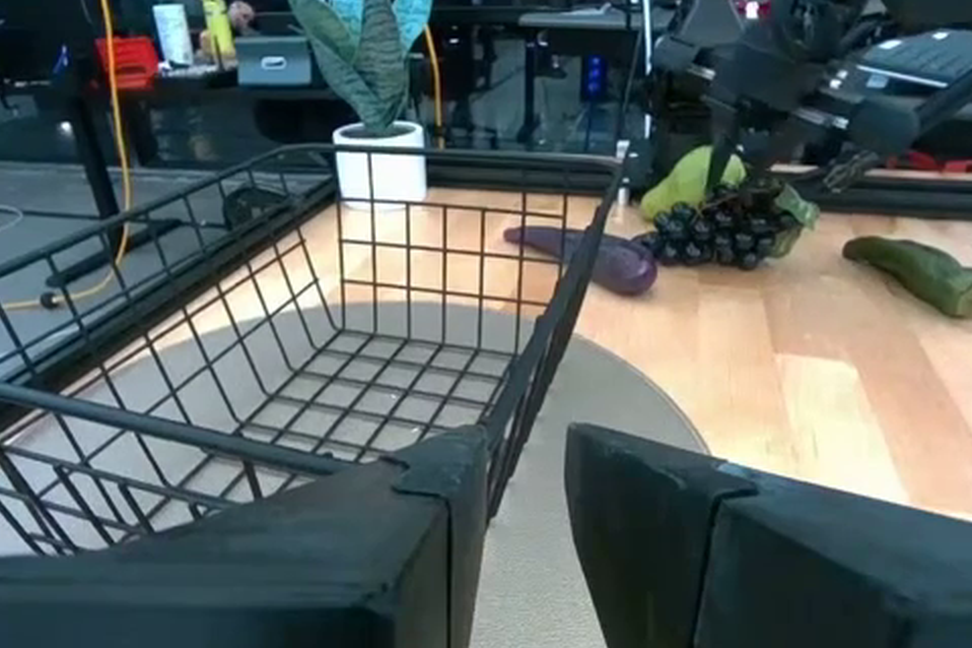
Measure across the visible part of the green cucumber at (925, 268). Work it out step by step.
Physical span ≈ 3.8 cm
Edges: (913, 293), (936, 248)
Apparent span = √((936 - 913)² + (293 - 248)²) = 51 px
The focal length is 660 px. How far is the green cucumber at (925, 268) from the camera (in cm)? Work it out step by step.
Distance from the camera = focal length · physical span / apparent span = 660 · 3.8 / 51 = 49.2 cm
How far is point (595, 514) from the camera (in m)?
0.089
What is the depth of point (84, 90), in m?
2.468
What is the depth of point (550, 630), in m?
0.273
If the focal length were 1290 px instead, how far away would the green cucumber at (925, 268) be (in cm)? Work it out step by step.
Distance from the camera = focal length · physical span / apparent span = 1290 · 3.8 / 51 = 96.1 cm
